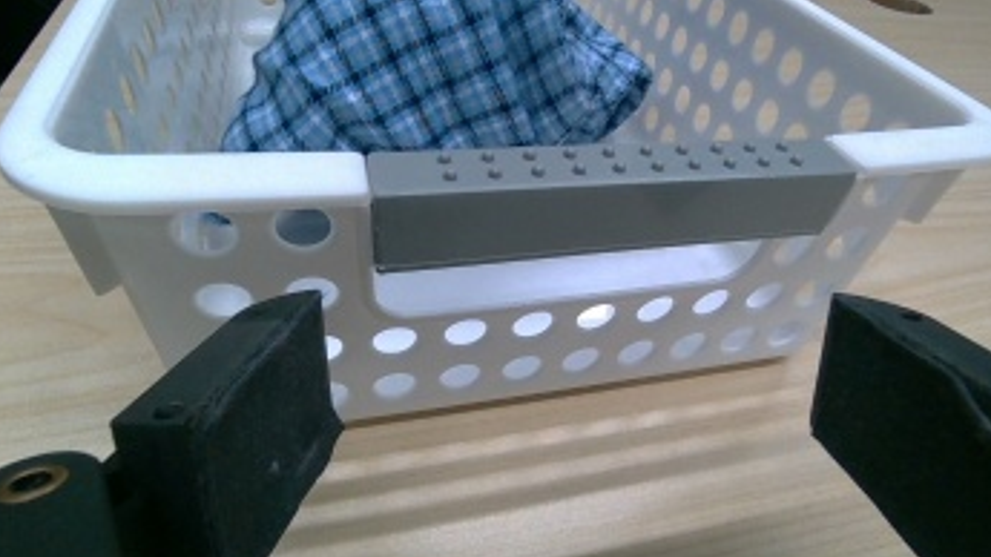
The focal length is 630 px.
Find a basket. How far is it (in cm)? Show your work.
Pixel: (797, 142)
Edge pixels: (15, 185), (949, 185)
Apparent span = 949 - 15 = 934 px
Actual span ≈ 15.8 cm
Depth = focal length * actual span / apparent span = 630 * 15.8 / 934 = 10.7 cm
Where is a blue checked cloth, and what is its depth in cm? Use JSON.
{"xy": [438, 50], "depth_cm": 14.8}
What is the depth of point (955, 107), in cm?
12.7
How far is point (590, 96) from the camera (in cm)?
16.2
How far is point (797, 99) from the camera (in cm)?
17.0
